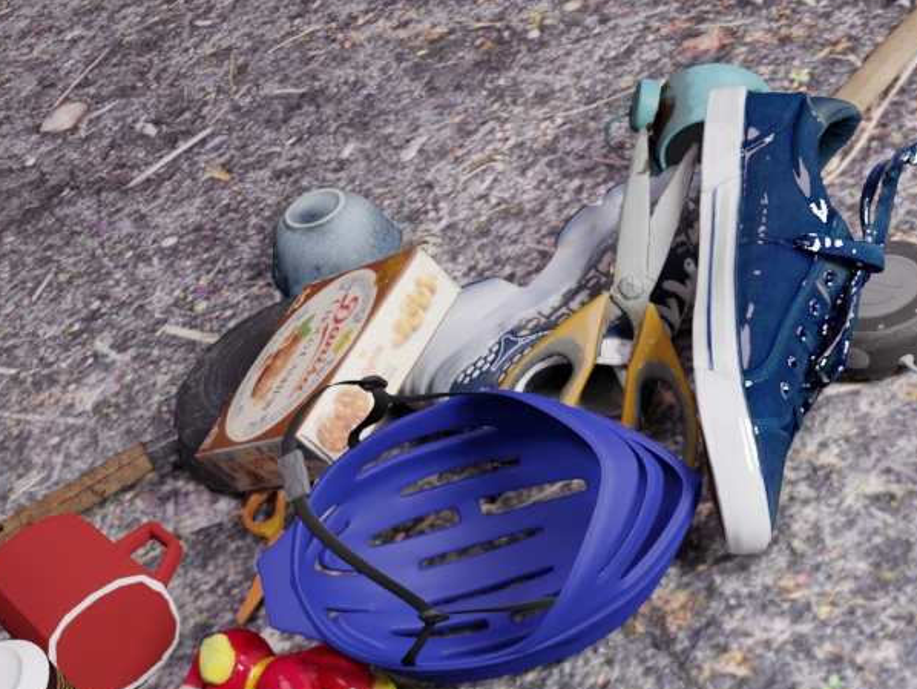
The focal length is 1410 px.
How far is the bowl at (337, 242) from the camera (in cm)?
109.6
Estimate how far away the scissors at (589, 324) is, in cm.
83.4
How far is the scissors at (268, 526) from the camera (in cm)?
90.0
